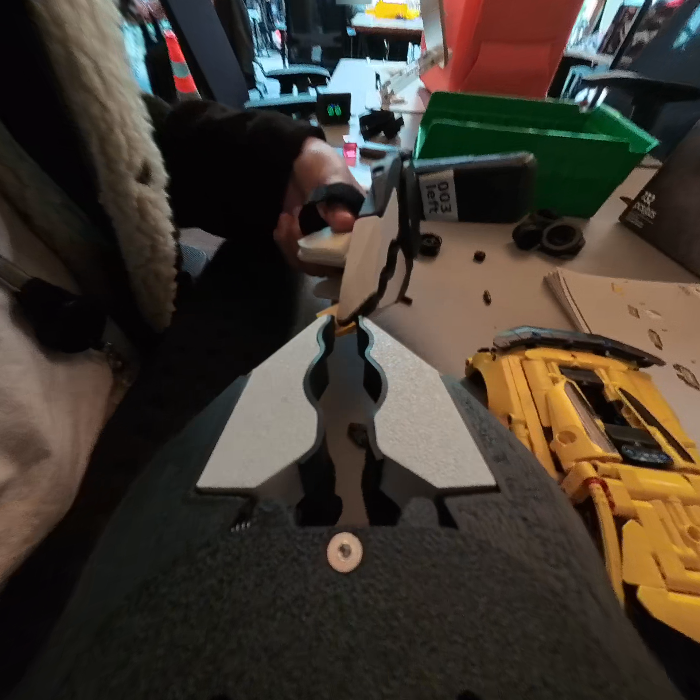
| nearer to lens (the yellow lego car at (591, 447) / the booklet at (625, 303)) | The yellow lego car |
| pixel (661, 287) z-depth | 33.4cm |
| nearest pick (pixel (604, 113), pixel (193, 482)) | Pixel (193, 482) |
| nearer of pixel (552, 169) and pixel (22, 509) | Pixel (22, 509) |
| farther item, pixel (49, 20) vs pixel (402, 450) | Pixel (49, 20) |
